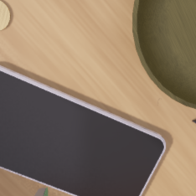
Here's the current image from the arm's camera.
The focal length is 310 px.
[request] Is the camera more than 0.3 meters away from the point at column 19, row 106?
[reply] nope
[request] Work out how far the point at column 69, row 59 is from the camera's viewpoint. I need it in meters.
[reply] 0.225
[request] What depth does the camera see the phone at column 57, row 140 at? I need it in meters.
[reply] 0.230
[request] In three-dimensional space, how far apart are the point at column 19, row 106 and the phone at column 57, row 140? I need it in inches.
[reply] 1.5
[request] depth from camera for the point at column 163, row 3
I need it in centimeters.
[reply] 21.3
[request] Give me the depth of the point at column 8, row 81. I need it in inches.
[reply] 8.6
